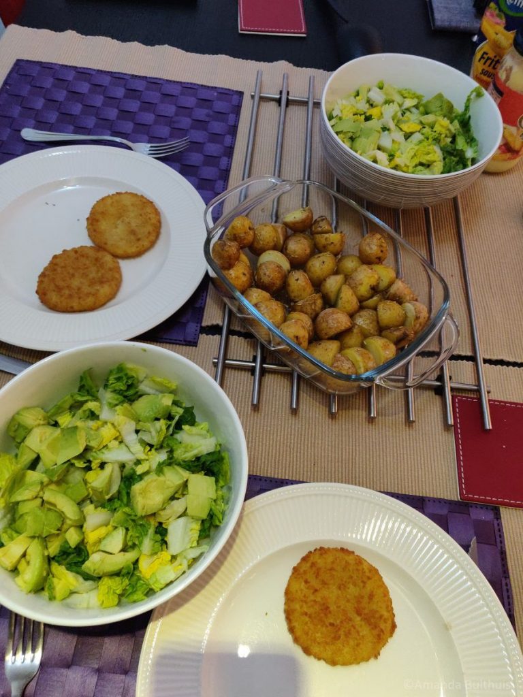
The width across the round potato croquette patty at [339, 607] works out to 10 centimetres.
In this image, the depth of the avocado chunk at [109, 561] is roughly 47 centimetres.
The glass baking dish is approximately 17 centimetres in width.
